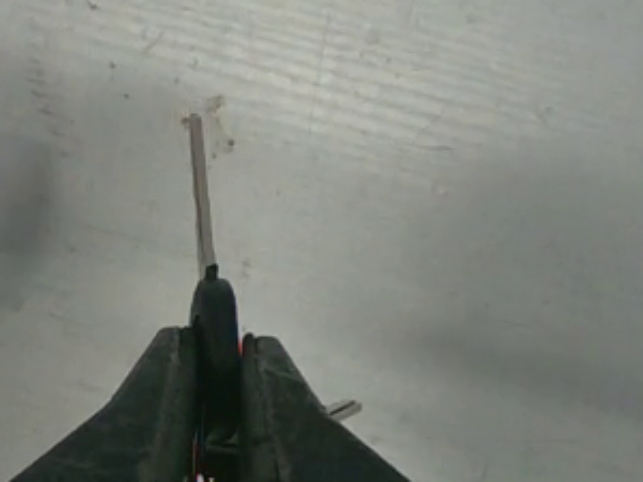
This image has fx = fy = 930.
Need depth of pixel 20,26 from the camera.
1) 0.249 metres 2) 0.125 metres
1)
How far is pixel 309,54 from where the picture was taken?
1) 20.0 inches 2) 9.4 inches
2)
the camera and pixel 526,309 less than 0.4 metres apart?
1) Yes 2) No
1)
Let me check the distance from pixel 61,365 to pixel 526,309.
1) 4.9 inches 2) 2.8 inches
1)
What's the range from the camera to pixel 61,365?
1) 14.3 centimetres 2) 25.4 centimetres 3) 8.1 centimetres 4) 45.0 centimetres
2)
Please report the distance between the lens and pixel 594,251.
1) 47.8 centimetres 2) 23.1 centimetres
2)
